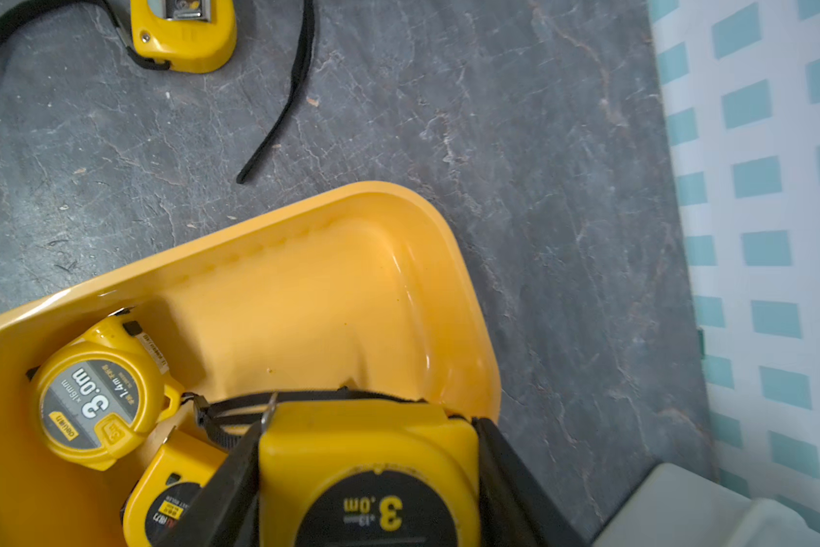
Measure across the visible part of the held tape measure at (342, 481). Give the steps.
Physical span: about 5.2 cm
Edge pixels: (259, 481), (478, 481)
Apparent span = 478 - 259 = 219 px
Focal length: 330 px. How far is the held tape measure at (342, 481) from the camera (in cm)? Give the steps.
Depth = focal length * physical span / apparent span = 330 * 5.2 / 219 = 7.8 cm
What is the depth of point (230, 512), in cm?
7.2
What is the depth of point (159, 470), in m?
0.177
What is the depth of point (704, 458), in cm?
32.7
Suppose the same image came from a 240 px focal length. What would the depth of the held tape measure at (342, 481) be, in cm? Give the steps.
Depth = focal length * physical span / apparent span = 240 * 5.2 / 219 = 5.7 cm
